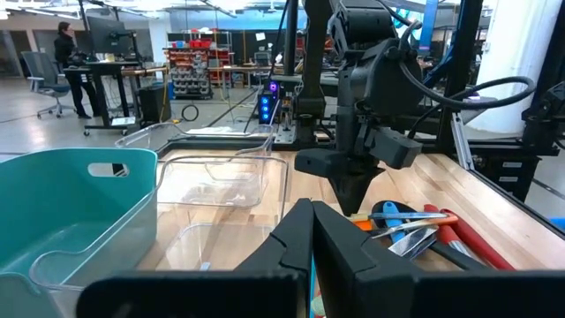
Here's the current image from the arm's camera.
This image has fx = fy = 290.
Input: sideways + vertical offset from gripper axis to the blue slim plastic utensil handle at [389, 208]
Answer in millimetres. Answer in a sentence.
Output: In the tool frame, pointing the fingers straight at the blue slim plastic utensil handle at [389, 208] calls for a shift of 154 millimetres right and 167 millimetres down.
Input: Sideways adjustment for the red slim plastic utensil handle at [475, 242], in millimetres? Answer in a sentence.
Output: Compared with the fingertips, the red slim plastic utensil handle at [475, 242] sits off to the side by 240 millimetres right.
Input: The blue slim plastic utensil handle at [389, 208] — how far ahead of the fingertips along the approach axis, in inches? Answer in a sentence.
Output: Projected onto the approach axis, the distance from the fingertips to the blue slim plastic utensil handle at [389, 208] comes to 11.9 inches.
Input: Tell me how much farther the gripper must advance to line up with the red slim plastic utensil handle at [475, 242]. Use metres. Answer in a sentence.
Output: The along-axis distance from the fingertips to the red slim plastic utensil handle at [475, 242] works out to 0.219 metres.
